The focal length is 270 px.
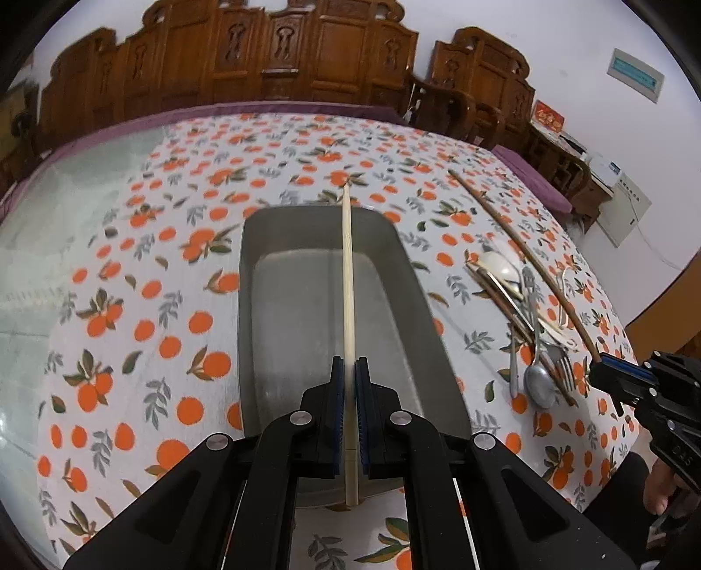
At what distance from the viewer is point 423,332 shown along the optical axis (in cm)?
18.3

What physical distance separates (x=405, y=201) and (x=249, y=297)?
9.74 inches

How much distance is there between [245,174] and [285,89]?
929 millimetres

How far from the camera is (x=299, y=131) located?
0.433 metres

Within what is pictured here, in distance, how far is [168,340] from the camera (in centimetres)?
17.5

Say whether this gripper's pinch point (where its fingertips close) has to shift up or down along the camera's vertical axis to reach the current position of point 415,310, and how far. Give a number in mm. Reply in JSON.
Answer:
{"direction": "up", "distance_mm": 26}

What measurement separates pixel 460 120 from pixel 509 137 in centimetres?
86.8

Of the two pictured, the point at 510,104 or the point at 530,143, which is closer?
the point at 510,104

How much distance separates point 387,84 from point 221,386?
1.314 meters

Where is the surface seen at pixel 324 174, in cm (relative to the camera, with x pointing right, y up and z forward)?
(-3.5, 17.1, 34.6)

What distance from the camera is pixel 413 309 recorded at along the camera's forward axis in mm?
194

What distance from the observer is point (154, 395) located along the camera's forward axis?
14.8 centimetres

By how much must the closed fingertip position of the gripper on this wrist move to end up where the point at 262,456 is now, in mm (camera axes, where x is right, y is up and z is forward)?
(-22, -6, -72)

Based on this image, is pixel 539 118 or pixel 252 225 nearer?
pixel 252 225

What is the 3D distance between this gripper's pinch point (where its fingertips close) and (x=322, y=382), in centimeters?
6.2

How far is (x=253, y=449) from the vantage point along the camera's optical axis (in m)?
0.068

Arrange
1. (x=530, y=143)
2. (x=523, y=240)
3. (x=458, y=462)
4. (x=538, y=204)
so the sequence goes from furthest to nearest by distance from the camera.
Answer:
(x=530, y=143) → (x=538, y=204) → (x=523, y=240) → (x=458, y=462)

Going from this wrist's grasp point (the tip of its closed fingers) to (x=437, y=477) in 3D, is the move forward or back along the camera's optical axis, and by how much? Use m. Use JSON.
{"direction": "back", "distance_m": 0.080}

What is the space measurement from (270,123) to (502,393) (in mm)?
584

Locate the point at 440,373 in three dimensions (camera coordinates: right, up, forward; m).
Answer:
(0.059, -0.049, 0.164)

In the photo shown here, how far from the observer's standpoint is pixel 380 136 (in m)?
0.486

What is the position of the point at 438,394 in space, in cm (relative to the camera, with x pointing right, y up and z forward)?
(6.0, -6.5, 16.8)

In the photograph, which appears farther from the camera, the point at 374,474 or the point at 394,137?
the point at 394,137

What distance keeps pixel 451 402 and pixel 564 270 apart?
14.84 inches

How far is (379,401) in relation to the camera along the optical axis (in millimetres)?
89

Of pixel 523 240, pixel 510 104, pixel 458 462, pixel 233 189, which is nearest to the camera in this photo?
pixel 458 462

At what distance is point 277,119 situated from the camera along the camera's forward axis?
1.519 feet
